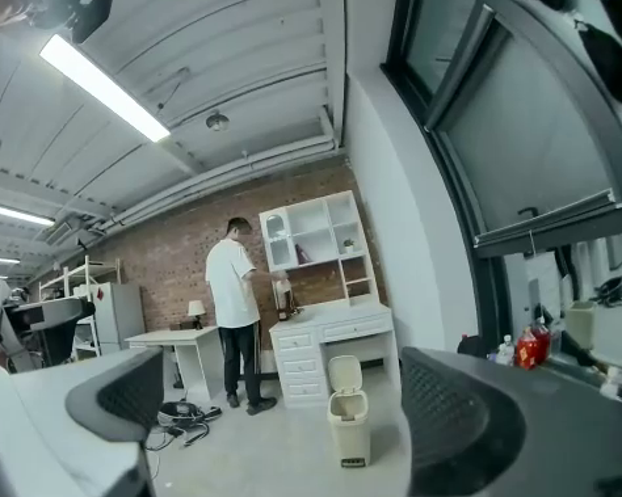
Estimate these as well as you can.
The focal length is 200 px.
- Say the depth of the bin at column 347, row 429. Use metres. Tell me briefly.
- The camera is 0.80 m from the bin at column 347, row 429.
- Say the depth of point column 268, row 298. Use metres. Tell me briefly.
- The camera is 2.28 m from point column 268, row 298.
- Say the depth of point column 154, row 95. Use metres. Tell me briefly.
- The camera is 1.16 m from point column 154, row 95.
